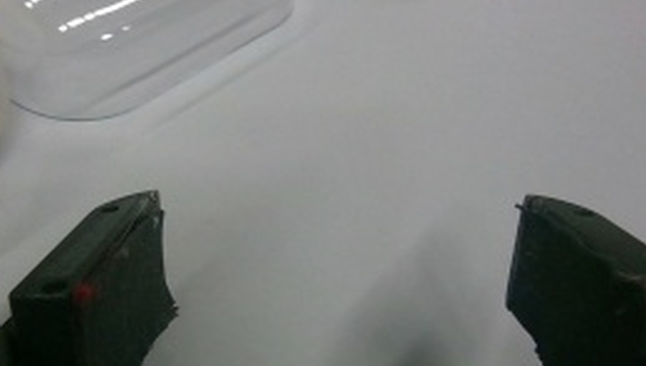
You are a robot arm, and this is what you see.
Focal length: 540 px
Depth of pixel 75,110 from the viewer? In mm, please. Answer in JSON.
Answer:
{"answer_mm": 129}
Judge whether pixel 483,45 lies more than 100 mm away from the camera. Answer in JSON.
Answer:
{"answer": true}
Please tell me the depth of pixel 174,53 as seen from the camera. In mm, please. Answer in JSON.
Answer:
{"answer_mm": 148}
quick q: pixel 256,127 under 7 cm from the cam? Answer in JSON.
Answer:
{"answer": false}
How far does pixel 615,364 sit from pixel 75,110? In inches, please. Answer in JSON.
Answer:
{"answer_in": 4.8}
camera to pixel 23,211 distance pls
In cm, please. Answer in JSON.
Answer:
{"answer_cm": 11.1}
